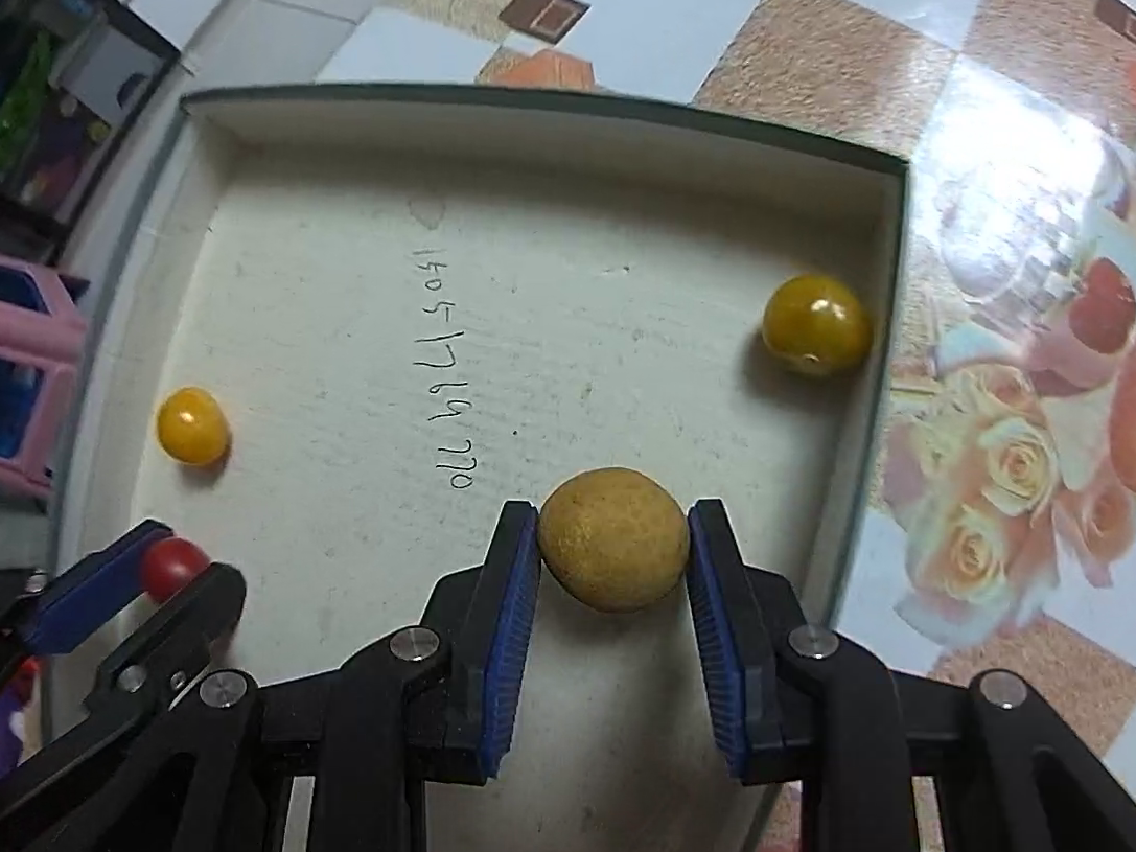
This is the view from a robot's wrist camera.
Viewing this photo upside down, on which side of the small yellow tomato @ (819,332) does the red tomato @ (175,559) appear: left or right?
right
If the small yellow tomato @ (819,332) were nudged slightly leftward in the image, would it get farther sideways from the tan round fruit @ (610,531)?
no
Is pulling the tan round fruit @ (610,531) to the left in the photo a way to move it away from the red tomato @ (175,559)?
no
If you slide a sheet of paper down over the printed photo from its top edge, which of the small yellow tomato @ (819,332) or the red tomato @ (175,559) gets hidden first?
the small yellow tomato
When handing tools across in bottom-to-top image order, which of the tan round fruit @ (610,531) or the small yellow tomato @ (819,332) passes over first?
the tan round fruit
